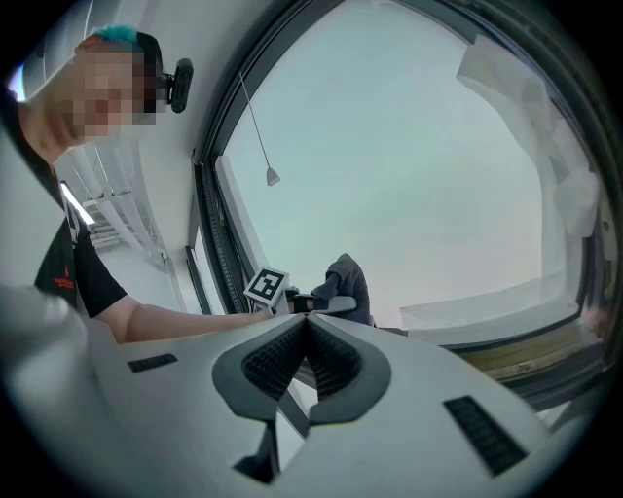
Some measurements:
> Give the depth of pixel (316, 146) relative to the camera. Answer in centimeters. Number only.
30.5
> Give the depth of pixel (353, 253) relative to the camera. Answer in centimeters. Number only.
31.7
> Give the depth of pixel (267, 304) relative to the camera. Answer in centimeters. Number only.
22.5
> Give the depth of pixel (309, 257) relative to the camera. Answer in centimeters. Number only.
39.3
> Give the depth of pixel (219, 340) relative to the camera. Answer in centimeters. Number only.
6.2
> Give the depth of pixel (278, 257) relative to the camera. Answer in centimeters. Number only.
46.6
